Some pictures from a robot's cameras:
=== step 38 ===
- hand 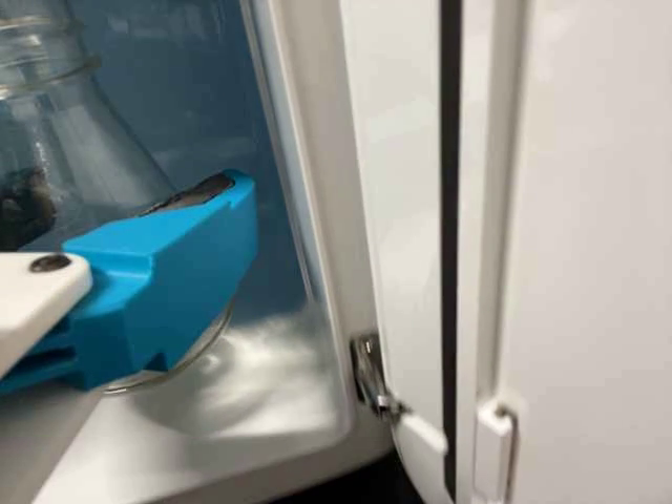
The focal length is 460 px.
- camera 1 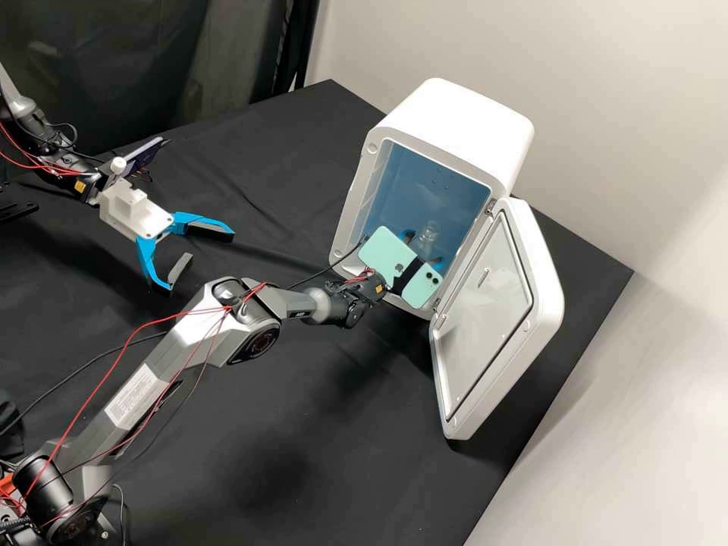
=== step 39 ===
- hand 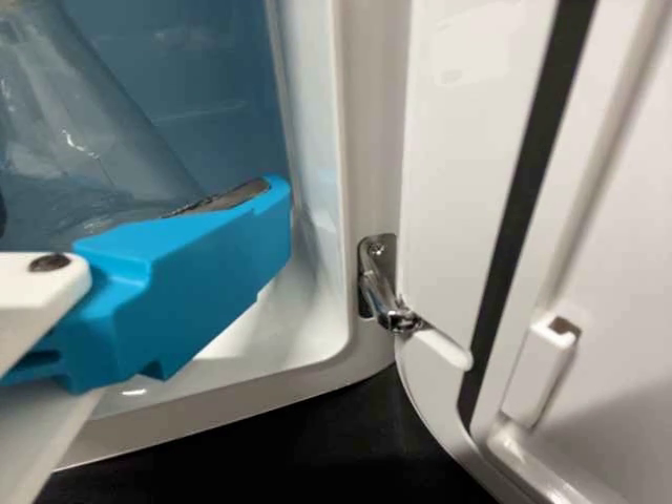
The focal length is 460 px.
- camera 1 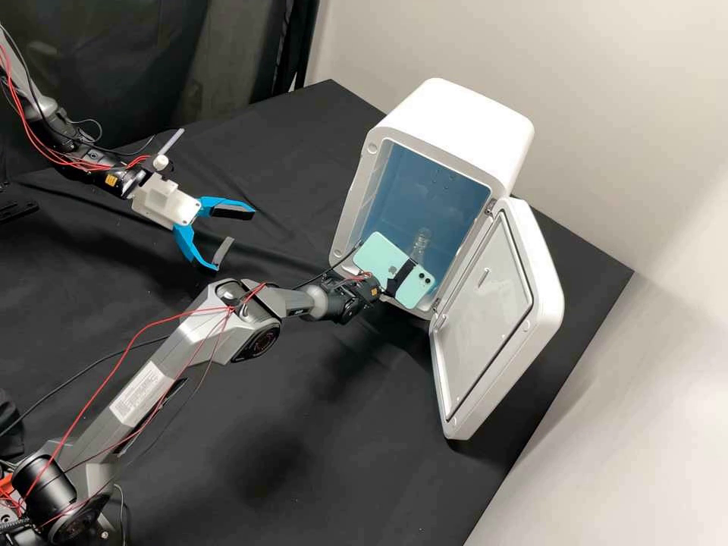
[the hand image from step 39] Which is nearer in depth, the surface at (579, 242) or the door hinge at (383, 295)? Pretty sure it's the surface at (579, 242).
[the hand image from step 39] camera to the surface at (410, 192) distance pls Roughly 11.1 centimetres from the viewpoint.
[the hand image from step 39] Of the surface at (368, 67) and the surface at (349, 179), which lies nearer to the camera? The surface at (368, 67) is in front.
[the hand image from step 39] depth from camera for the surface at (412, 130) Estimated at 10.1 centimetres.
